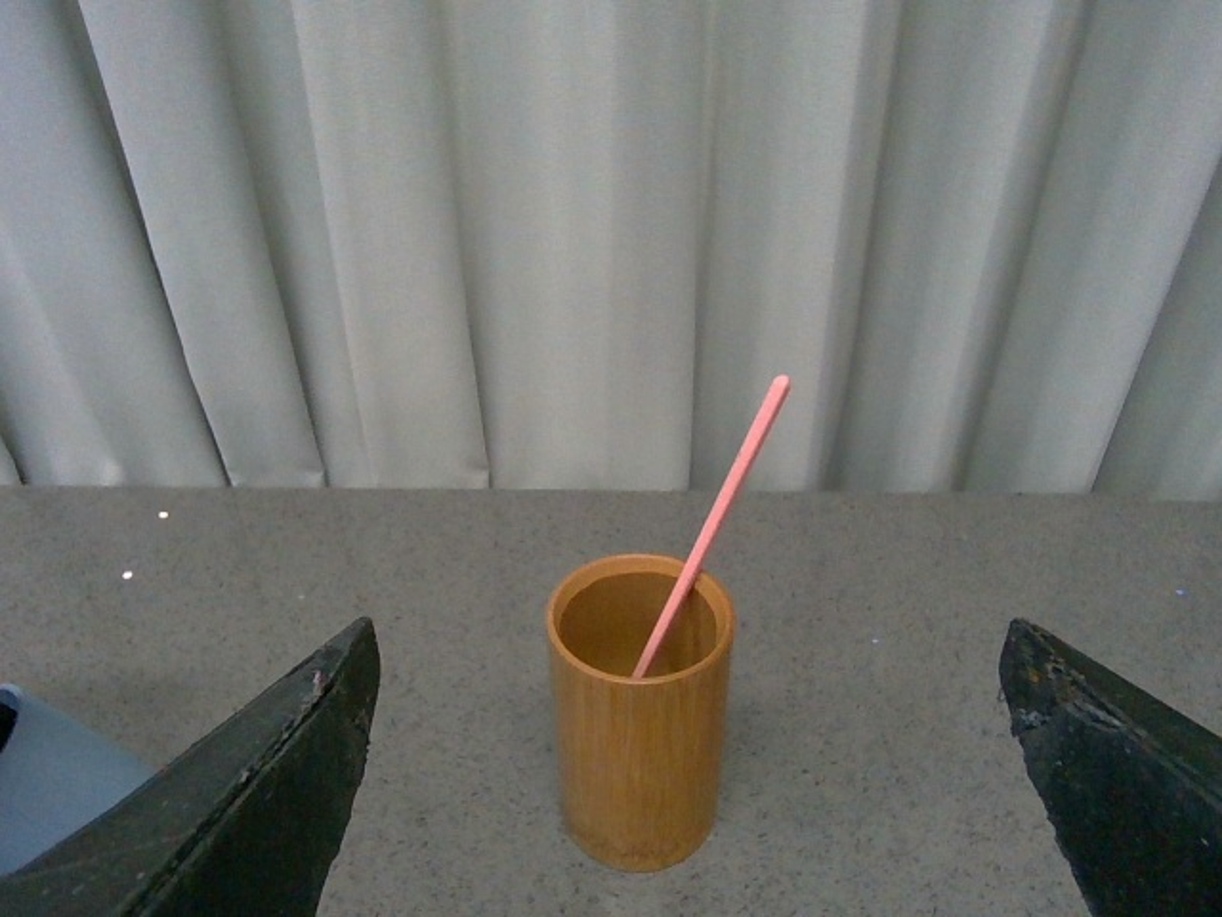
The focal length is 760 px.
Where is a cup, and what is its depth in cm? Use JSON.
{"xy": [638, 740], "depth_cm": 30.8}
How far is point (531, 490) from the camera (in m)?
0.637
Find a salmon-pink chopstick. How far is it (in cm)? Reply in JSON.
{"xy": [778, 390], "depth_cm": 32.0}
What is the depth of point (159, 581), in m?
0.542
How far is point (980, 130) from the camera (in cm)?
51.6
